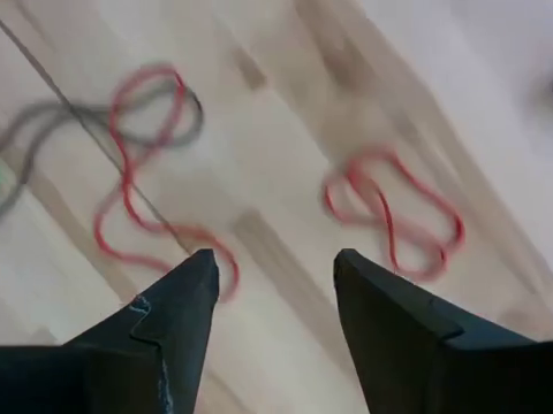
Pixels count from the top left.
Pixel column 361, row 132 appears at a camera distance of 7.5 in.
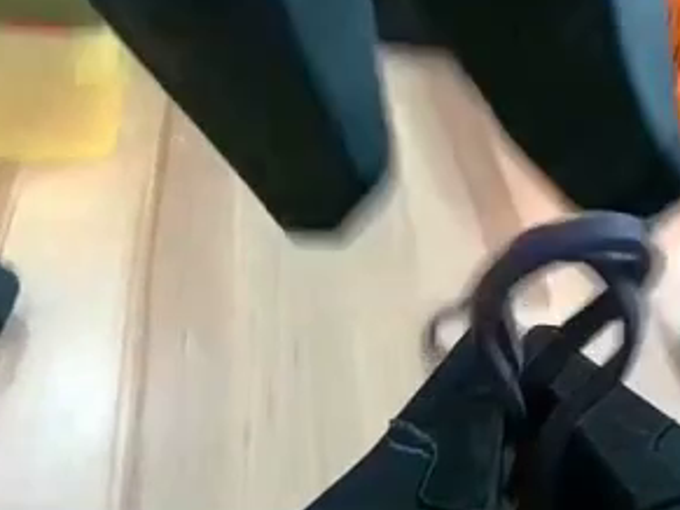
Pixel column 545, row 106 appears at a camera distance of 3.3 in.
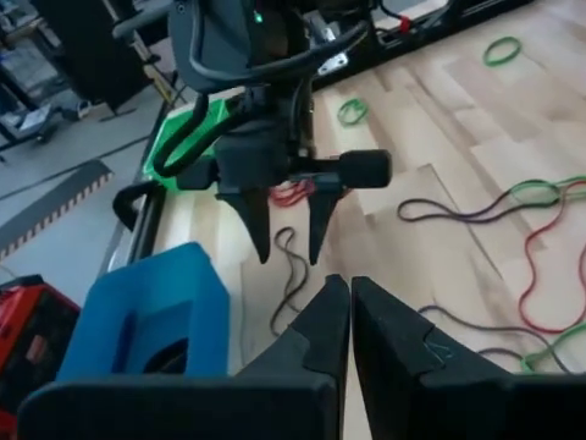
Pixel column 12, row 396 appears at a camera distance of 52.6 in.
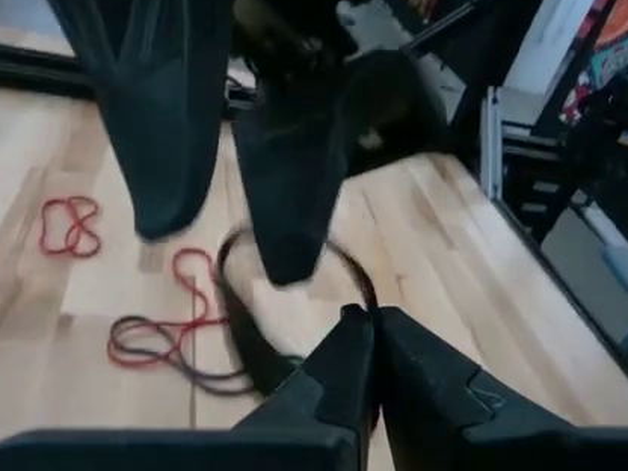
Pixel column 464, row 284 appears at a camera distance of 18.0 in.
